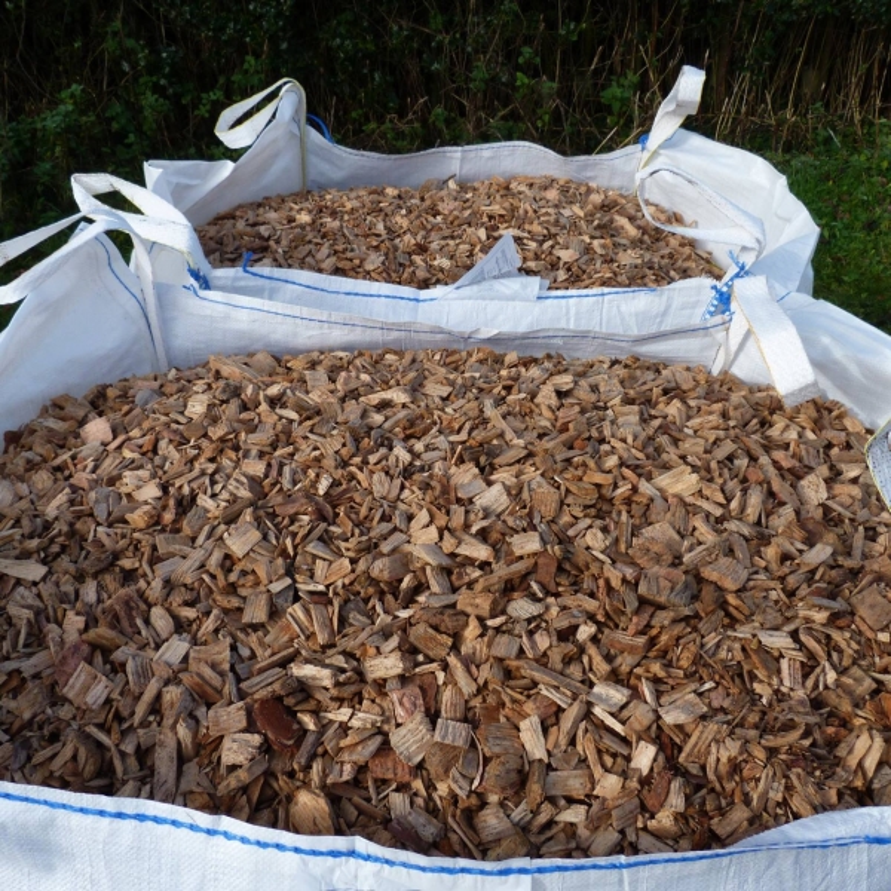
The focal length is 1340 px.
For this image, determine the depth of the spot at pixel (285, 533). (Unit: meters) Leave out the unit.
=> 1.50
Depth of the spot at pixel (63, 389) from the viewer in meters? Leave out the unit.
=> 1.76
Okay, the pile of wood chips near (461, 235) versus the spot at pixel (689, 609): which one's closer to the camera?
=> spot at pixel (689, 609)
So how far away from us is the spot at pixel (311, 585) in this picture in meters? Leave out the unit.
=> 1.45
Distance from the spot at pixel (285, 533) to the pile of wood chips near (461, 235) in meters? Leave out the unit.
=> 0.87
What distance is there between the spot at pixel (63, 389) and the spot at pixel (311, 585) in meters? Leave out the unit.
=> 0.53
